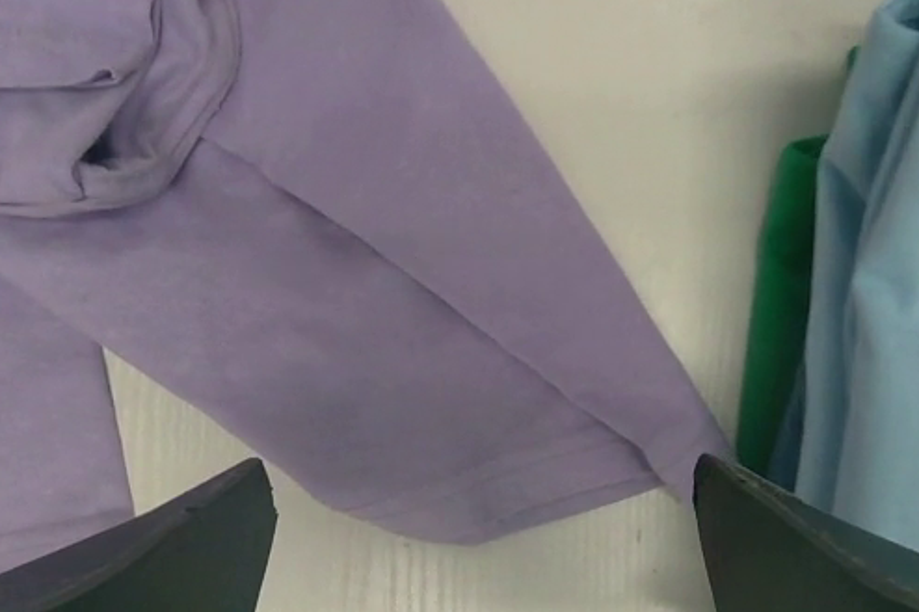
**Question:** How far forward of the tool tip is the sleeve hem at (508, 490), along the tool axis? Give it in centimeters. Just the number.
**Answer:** 5.0

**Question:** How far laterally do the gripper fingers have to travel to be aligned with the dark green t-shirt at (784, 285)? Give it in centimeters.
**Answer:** 9.7 to the right

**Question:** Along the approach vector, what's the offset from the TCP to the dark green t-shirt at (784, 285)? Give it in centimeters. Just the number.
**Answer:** 9.4

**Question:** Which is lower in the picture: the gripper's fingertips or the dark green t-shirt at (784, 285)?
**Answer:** the gripper's fingertips

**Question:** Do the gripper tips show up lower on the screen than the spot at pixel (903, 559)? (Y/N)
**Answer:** N

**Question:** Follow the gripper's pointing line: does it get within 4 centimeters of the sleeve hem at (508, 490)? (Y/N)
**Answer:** N

